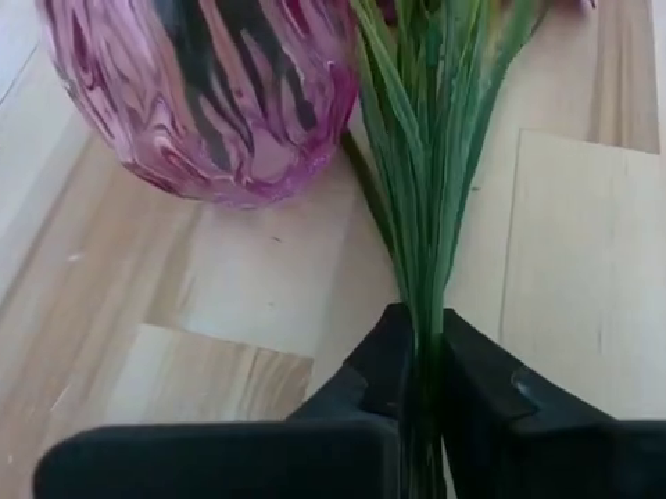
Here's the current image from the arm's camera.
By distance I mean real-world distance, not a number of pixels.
Distance of the spot at 484,68 relative to the spot at 18,351? Answer in a sentence.
My estimate is 5.6 in.

Which is further into the scene, the spot at 579,322 or the spot at 4,35? Answer in a sentence.
The spot at 4,35 is further away.

If I'm looking through this camera, how far away is the spot at 490,434? Answer in a sentence.
The camera is 2.3 in from the spot at 490,434.

How much is the distance from the spot at 579,322 to the spot at 4,35? Tell me briefly.
~7.4 in

Tell me the distance from the viewpoint to the spot at 484,68. Tell me briefly.
Around 5.1 in.

I'm trying to tell which is farther from the camera, the spot at 217,151 or the spot at 18,351. Answer in a sentence.
That would be the spot at 18,351.

Looking at this photo, what's the depth of the spot at 20,269? Answer in a sentence.
The spot at 20,269 sits about 4.7 in away.

Report the point-to-point distance between the spot at 217,151 and the spot at 490,434. Tell me briefly.
About 2.7 in.

